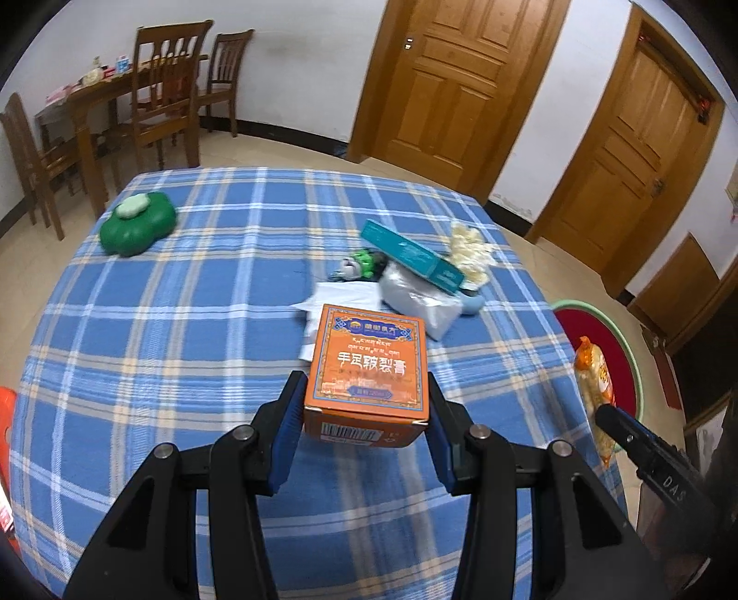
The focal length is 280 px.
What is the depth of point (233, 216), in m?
0.275
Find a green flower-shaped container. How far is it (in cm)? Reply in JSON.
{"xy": [142, 219], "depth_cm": 20.8}
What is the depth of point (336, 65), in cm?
132.7
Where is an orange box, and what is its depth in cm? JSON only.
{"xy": [367, 384], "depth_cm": 9.8}
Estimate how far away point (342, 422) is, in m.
0.095
